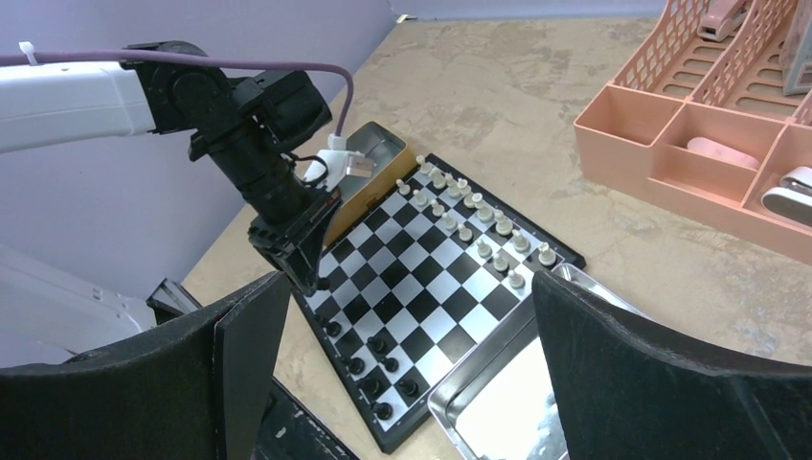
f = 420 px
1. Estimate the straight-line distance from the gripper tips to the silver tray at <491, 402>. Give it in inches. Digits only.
11.9
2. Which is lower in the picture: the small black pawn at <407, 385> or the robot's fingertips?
the small black pawn at <407, 385>
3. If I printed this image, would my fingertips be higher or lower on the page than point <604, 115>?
lower
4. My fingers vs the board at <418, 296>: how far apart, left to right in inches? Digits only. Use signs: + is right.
0.3
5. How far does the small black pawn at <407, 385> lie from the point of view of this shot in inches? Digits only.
16.7
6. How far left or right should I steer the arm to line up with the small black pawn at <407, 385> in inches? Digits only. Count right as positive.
-0.2
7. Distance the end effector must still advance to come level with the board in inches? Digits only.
6.6
